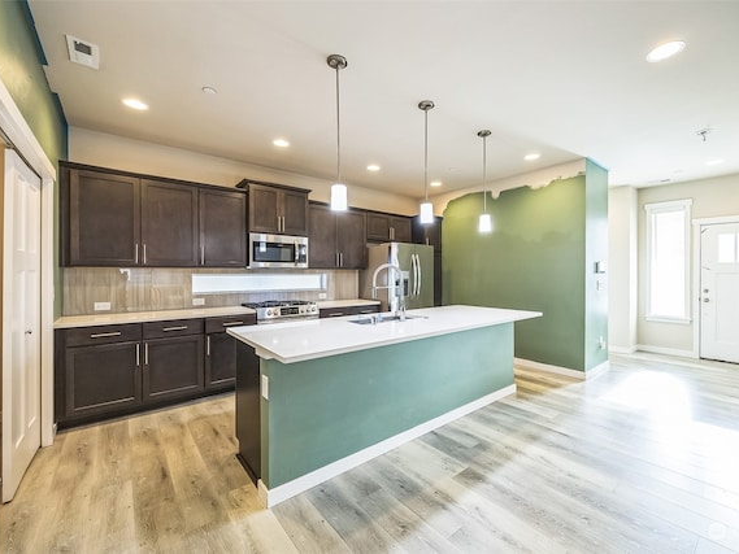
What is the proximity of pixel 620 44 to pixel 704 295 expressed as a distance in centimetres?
481

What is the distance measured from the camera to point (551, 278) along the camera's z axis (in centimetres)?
435

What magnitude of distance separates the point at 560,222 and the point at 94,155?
204 inches

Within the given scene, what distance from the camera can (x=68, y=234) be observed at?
3.19 meters

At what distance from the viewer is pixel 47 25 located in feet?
6.79

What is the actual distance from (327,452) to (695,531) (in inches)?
79.3

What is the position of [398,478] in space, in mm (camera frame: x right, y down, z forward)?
(190, 1294, 2227)

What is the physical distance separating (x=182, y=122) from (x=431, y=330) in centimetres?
295

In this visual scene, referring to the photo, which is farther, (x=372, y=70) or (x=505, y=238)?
(x=505, y=238)

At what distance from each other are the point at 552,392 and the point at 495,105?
2986 millimetres

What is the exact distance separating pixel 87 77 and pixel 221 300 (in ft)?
7.86

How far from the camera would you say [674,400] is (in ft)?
11.1

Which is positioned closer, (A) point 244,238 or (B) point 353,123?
(B) point 353,123

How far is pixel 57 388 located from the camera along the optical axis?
2920 mm

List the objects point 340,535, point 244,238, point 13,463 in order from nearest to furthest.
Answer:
point 340,535, point 13,463, point 244,238

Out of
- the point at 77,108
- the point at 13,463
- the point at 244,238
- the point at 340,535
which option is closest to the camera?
the point at 340,535

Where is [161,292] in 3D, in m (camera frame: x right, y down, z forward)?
(-2.24, 0.17, 3.92)

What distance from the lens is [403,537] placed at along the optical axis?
1.73 m

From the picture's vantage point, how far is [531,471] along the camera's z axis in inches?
88.3

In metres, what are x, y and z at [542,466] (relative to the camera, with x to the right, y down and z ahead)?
(1.18, 1.29, 2.30)

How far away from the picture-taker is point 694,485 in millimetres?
2026

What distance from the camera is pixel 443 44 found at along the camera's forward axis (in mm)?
2081

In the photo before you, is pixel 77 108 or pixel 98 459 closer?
pixel 98 459
